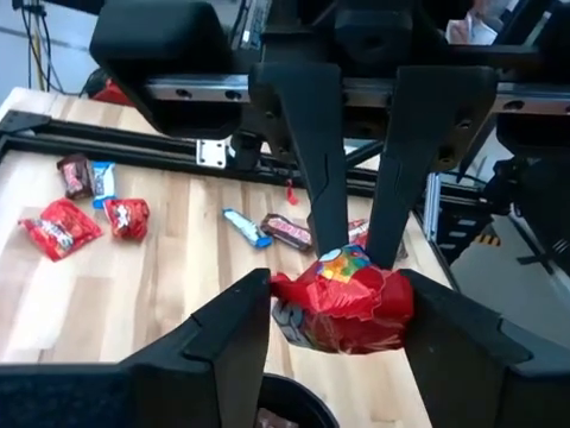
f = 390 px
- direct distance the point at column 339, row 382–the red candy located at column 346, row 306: 42.8cm
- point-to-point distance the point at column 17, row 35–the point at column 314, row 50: 306.3cm
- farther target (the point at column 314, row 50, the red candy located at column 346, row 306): the point at column 314, row 50
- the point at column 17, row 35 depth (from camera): 245.2cm
